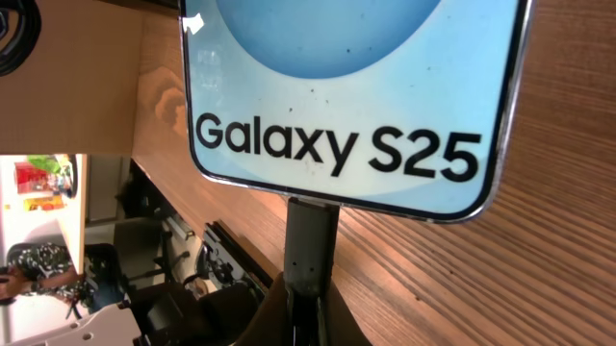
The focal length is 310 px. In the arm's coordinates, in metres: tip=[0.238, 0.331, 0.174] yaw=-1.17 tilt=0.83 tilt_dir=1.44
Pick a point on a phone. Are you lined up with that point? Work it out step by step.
Phone: pixel (351, 92)
Spot straight below the gripper: (476, 212)
Offset right in the image ~ 0.030 m (measured in the arm's xy plane; from this camera angle, the point appears left of the landing spot)
Offset up in the image ~ 0.051 m
Image right, in the arm's axes = (cos(yaw), sin(yaw)) = (cos(-1.17), sin(-1.17)) = (0.390, -0.921)
Image up, in the arm's axes = (-sin(yaw), cos(yaw)) = (0.921, 0.390)
Move = offset right * image right + offset up * image up = 0.030 * (0.390, -0.921) + 0.051 * (0.921, 0.390) = (0.059, -0.008) m
New position = tip + move = (0.238, 0.331) + (0.059, -0.008) = (0.297, 0.323) m
Distance to move = sqrt(0.059**2 + (-0.008)**2) = 0.060 m
Lined up (within 0.02 m)? 0.060 >= 0.02, so no
